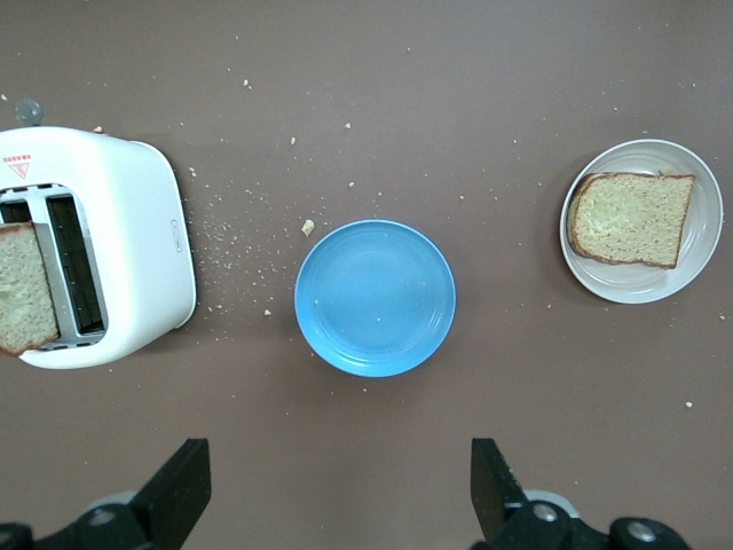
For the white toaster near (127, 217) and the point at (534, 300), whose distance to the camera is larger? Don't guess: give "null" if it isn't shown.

The point at (534, 300)

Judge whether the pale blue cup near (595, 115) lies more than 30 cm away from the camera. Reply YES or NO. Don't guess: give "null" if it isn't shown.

null

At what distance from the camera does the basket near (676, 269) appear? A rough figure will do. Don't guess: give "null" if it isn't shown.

null

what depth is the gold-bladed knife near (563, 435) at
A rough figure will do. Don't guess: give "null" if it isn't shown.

null

